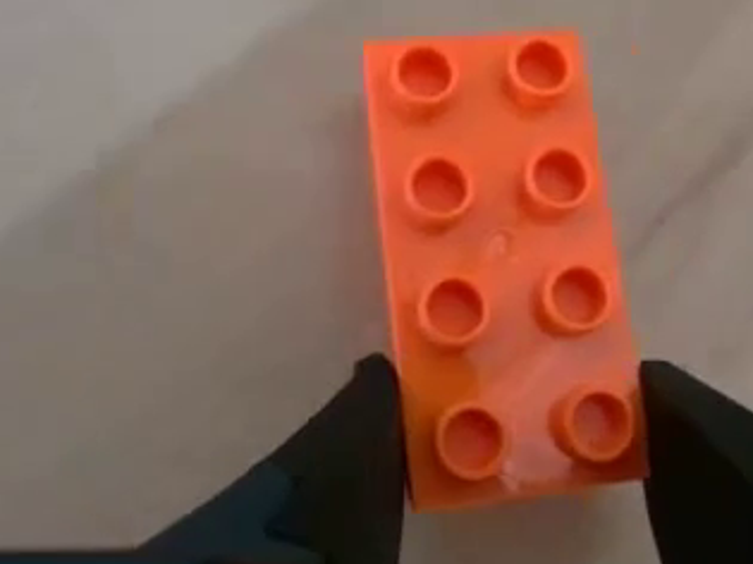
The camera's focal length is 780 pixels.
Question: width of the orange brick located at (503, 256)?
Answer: about 0.029 m

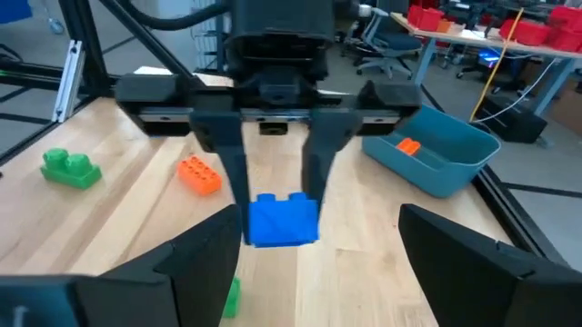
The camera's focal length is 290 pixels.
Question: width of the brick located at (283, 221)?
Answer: about 0.024 m

